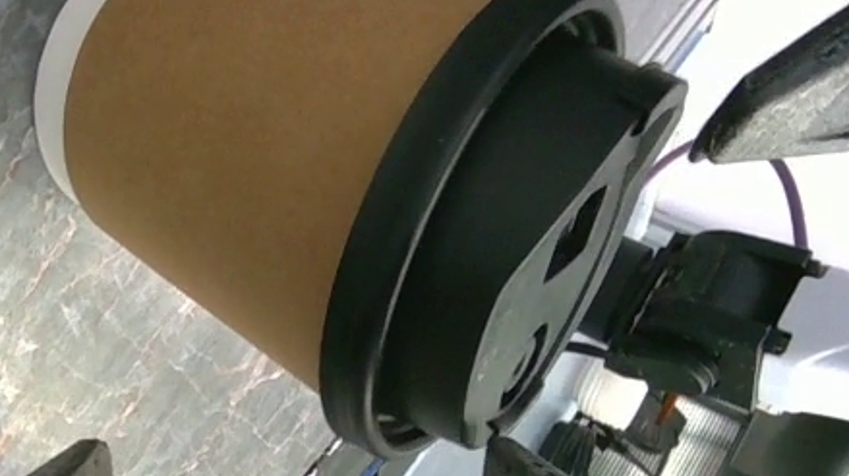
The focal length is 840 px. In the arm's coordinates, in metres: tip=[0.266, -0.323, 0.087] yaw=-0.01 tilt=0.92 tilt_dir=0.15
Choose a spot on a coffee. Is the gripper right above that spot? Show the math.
Coffee: at (265, 186)
Where the gripper would land: (12, 280)
Gap right in the image ≈ 0.009 m
Gap up in the image ≈ 0.045 m
Image right, in the arm's axes = (cos(yaw), sin(yaw)) = (cos(-0.01), sin(-0.01)) = (1.000, -0.010)
Image up, in the arm's axes = (-sin(yaw), cos(yaw)) = (0.010, 1.000)
Move = gap right × image right + gap up × image up = 0.009 × (1.000, -0.010) + 0.045 × (0.010, 1.000) = (0.009, 0.045) m
New position = tip + move = (0.266, -0.323) + (0.009, 0.045) = (0.275, -0.278) m
Length of the move = √(0.009² + 0.045²) = 0.046 m
Lined up (within 0.02 m)? 0.046 ≥ 0.02, so no
